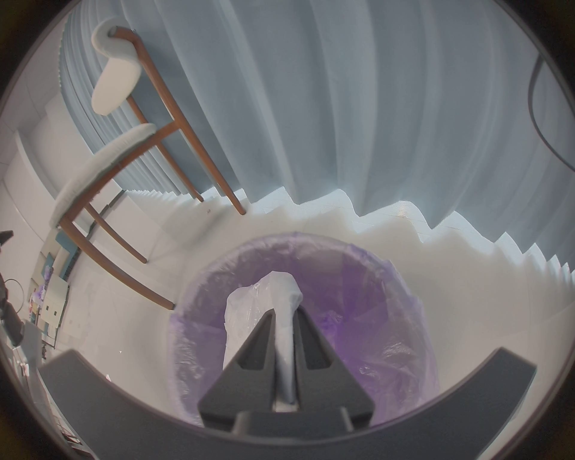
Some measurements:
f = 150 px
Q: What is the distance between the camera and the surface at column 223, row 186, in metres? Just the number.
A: 0.502
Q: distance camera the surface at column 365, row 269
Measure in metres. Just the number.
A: 0.129
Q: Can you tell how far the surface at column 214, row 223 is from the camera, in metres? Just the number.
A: 0.616
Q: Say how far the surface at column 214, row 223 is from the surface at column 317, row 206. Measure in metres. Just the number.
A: 0.425
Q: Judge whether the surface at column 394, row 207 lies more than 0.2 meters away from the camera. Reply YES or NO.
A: YES
